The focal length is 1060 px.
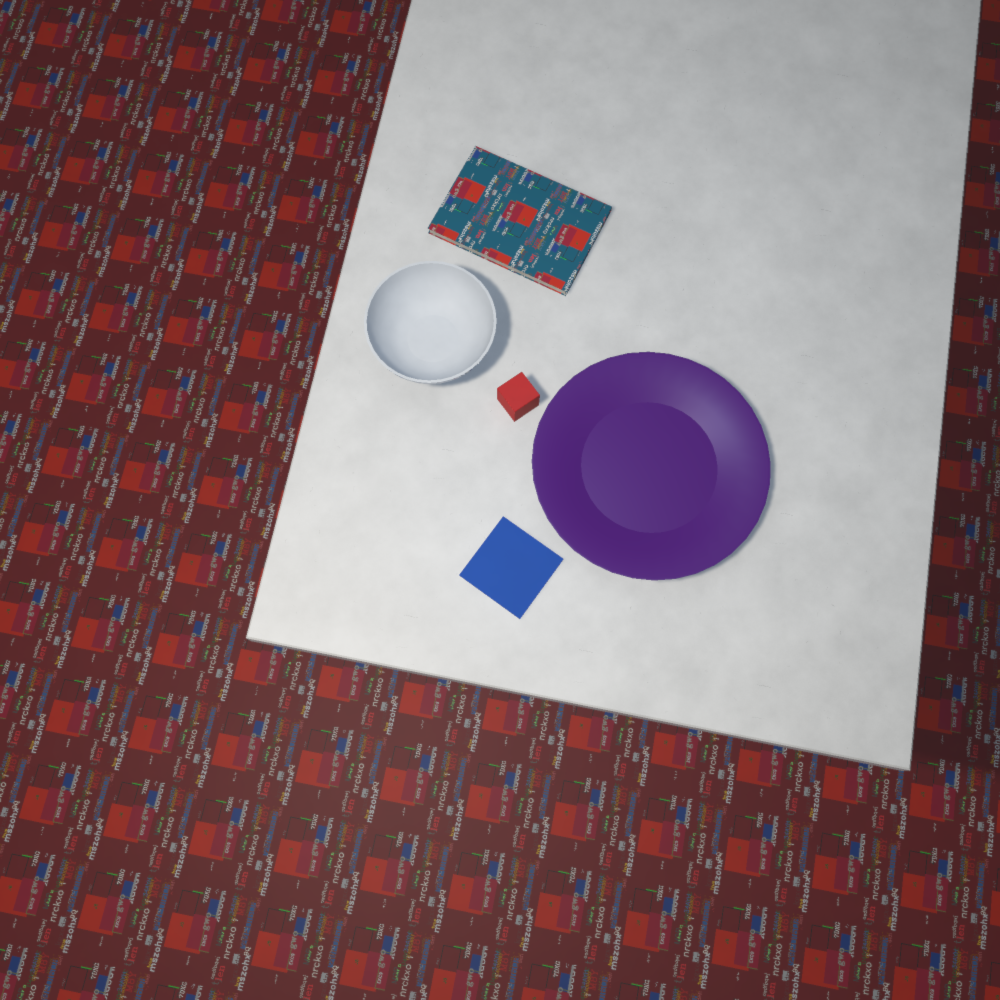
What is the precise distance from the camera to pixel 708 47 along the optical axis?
135.6cm

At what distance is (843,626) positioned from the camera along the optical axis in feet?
3.812

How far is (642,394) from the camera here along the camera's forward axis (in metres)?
1.225

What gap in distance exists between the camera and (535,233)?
50.09 inches

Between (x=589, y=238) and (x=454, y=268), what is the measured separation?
6.91 inches

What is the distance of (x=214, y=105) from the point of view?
7.421ft

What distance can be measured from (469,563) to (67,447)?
1212 mm

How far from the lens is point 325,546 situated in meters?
1.183

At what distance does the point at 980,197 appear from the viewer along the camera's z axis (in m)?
2.211

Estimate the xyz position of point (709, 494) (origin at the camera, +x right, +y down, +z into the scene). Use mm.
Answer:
(237, -6, 1196)

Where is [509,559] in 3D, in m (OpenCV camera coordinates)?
(0.011, 0.066, 1.177)

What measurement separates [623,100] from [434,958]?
4.628 ft

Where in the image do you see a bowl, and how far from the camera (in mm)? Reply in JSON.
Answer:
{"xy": [430, 322], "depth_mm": 1250}

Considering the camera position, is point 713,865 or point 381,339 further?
point 713,865

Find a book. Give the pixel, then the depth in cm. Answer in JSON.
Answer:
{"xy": [520, 220], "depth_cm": 127.7}

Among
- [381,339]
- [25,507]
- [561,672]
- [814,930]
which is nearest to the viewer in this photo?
[561,672]

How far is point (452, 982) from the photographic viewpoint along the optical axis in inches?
71.35

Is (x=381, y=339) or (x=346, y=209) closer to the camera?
(x=381, y=339)

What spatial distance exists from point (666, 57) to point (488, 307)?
43.5 centimetres
